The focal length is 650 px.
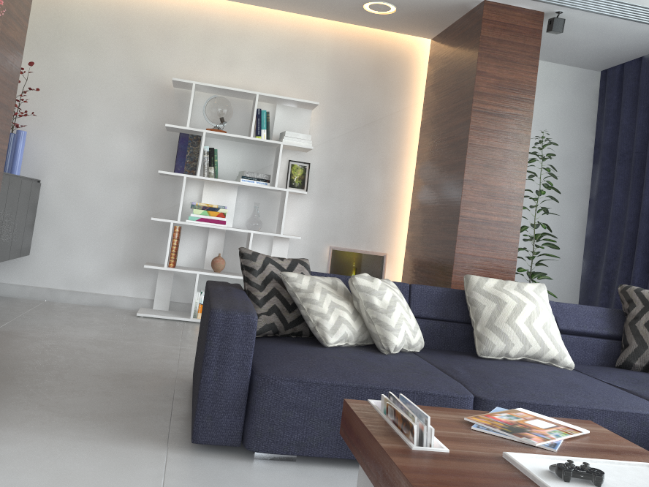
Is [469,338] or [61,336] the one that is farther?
[61,336]

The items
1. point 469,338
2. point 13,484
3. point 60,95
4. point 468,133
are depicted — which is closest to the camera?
point 13,484

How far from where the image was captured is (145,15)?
504 centimetres

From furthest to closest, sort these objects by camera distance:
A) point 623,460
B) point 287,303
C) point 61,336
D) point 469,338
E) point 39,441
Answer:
point 61,336, point 469,338, point 287,303, point 39,441, point 623,460

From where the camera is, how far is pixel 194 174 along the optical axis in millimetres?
4948

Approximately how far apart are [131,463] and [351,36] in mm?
4159

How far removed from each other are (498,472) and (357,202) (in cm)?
406

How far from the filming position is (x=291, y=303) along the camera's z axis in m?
3.01

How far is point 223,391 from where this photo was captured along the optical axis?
2297 millimetres

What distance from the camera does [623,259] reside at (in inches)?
204

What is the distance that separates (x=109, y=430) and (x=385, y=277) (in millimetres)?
3403

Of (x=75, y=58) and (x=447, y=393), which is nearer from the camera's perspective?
(x=447, y=393)

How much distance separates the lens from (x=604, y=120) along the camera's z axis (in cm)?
555

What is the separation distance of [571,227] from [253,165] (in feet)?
9.31

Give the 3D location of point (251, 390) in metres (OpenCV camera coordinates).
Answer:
(-0.26, 0.52, 2.33)

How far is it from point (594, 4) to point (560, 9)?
0.79ft

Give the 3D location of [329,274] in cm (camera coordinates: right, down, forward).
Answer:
(2, 15, 327)

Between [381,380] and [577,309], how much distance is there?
1656 millimetres

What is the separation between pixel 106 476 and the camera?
6.60ft

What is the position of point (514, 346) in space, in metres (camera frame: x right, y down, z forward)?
(0.89, 0.48, 3.12)

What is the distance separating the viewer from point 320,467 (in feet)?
7.66

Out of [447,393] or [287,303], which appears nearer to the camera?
[447,393]

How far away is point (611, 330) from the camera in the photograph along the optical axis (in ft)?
11.7
